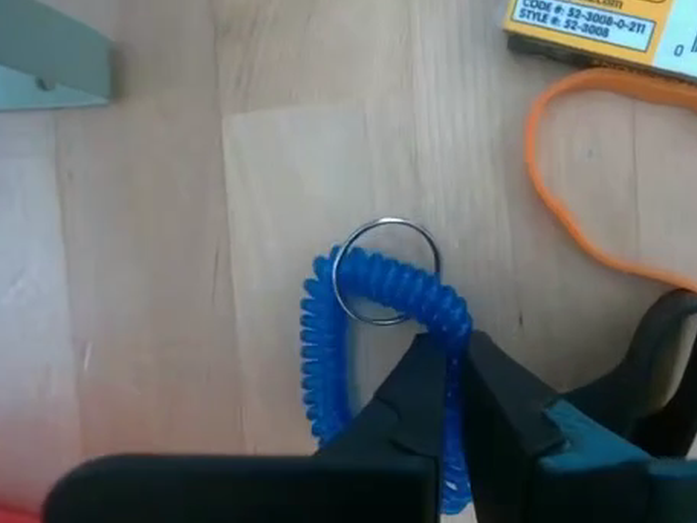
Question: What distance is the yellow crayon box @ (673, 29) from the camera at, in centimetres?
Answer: 8.5 centimetres

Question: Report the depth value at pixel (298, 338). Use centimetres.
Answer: 12.0 centimetres

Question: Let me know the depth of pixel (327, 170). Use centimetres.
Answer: 11.6 centimetres

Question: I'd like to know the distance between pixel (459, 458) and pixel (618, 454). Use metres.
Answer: 0.051 metres

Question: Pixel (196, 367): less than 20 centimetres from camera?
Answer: Yes

